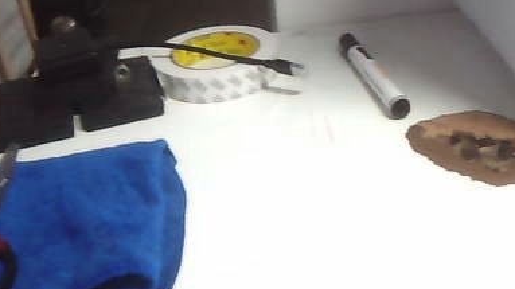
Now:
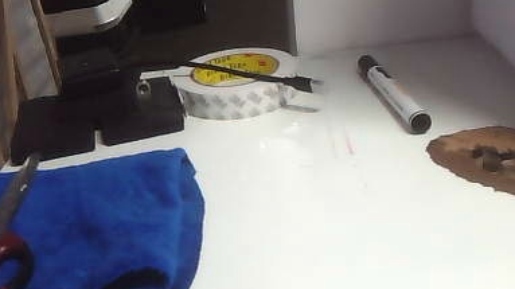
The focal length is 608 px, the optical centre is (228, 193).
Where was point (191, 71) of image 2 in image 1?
[170, 52]
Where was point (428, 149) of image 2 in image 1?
[407, 136]
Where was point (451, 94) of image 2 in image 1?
[430, 76]
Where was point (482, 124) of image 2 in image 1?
[460, 108]
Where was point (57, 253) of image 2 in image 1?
[40, 253]
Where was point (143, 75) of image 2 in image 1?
[121, 54]
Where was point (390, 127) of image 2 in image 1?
[370, 111]
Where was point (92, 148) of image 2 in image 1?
[71, 135]
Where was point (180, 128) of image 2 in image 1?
[160, 112]
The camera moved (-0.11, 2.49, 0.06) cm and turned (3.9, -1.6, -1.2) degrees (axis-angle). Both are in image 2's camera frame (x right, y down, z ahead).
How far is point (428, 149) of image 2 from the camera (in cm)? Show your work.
Match in image 1: (407, 136)
Lens distortion: small
With the camera's turn undone = (407, 136) rotated by (-3.9, 1.6, 1.2) degrees = (426, 181)
Parallax in y = 181 - 149 = 32 px
Pixels from centre = 181 - 193 = -12 px
Depth = (focal length * move down - pixels from centre * move ahead) / parallax = (608 * 2.49 - (-12) * 0.06) / 32 = (1513.92 - (-0.72)) / 32 = 1514.64 / 32 = 47.3 cm
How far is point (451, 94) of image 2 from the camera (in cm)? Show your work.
Match in image 1: (430, 76)
Lens distortion: small
With the camera's turn undone = (430, 76) rotated by (-3.9, 1.6, 1.2) degrees = (449, 122)
Parallax in y = 122 - 94 = 28 px
Pixels from centre = 122 - 193 = -71 px
Depth = (focal length * move down - pixels from centre * move ahead) / parallax = (608 * 2.49 - (-71) * 0.06) / 28 = (1513.92 - (-4.26)) / 28 = 1518.18 / 28 = 54.2 cm
